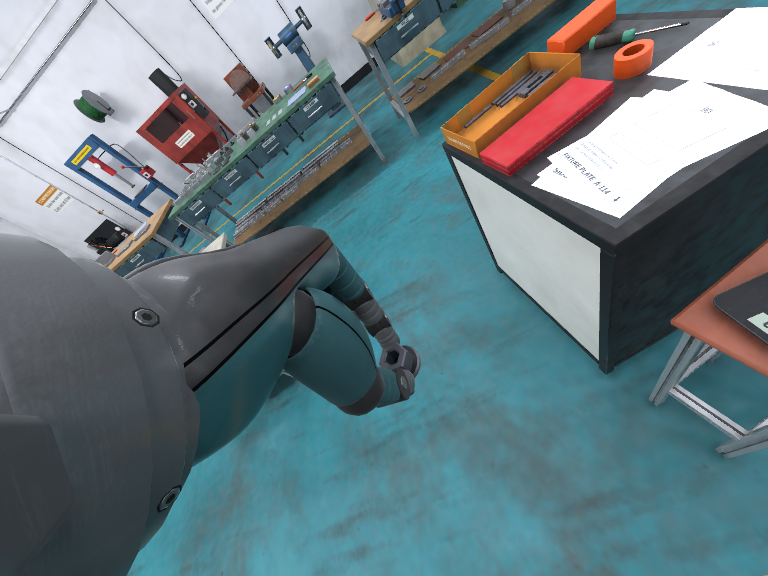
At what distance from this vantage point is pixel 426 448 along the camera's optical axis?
1.270 meters

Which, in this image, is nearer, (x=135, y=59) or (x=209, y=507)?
(x=209, y=507)

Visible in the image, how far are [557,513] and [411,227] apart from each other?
1.697 meters

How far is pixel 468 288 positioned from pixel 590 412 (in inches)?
29.79

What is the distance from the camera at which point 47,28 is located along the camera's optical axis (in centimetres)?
353.7

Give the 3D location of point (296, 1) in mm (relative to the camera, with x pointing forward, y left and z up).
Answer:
(3867, 1183, 3874)

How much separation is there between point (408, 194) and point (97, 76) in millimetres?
4924

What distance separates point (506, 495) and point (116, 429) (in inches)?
52.77

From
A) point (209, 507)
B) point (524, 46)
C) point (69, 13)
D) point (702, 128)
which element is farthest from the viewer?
point (69, 13)

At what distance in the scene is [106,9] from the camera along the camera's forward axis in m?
3.539

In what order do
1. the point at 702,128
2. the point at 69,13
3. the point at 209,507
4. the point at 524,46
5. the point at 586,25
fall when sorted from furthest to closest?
the point at 69,13 > the point at 524,46 > the point at 209,507 > the point at 586,25 > the point at 702,128

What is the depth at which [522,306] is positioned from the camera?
4.490ft

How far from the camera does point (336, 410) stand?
5.328ft

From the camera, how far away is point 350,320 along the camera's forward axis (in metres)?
0.098

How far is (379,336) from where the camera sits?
185 mm

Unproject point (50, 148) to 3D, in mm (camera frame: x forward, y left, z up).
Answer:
(4348, 5072, 2121)

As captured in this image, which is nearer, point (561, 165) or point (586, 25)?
point (561, 165)

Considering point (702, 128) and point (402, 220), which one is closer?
point (702, 128)

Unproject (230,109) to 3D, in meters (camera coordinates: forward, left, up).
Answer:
(4.525, 2.429, 2.825)

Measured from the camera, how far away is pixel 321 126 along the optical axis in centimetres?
449.5

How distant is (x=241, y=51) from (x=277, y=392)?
4.798 metres

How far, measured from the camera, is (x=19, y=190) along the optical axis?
462.7 centimetres

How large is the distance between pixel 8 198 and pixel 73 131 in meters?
1.775
